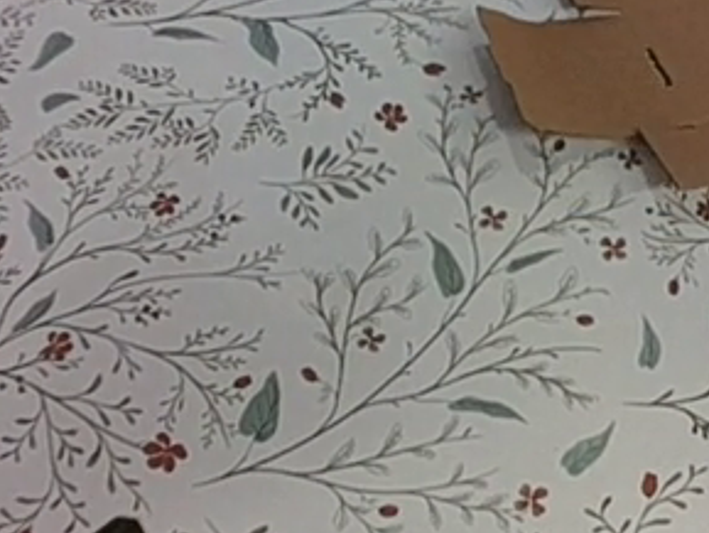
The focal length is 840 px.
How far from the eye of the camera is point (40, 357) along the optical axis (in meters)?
0.394

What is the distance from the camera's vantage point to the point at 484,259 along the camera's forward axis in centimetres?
40.5

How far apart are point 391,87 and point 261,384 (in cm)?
17.6

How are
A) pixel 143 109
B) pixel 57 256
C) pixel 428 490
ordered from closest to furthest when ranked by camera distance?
1. pixel 428 490
2. pixel 57 256
3. pixel 143 109

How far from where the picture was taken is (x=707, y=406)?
1.205 feet

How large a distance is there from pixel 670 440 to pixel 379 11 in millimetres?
287

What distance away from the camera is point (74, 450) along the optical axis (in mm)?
375

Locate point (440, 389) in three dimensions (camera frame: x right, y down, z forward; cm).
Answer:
(3.8, 5.6, 37.9)

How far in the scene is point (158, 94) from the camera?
0.453m

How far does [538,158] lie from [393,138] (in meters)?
0.077

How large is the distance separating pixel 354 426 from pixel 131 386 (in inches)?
4.19

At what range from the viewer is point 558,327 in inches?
15.30

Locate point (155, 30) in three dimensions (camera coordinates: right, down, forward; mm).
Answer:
(-120, -134, 472)

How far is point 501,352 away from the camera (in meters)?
0.386

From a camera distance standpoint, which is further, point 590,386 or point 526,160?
point 526,160

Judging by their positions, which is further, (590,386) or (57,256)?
(57,256)

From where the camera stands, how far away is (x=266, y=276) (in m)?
0.407

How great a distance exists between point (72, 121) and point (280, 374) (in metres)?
0.188

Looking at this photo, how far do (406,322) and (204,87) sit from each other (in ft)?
0.574

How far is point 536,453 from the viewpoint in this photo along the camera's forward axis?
364 millimetres

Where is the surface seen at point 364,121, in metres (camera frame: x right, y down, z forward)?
(0.005, -0.076, 0.440)

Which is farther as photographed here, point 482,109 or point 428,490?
point 482,109

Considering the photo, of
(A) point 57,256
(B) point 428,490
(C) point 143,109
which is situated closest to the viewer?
(B) point 428,490
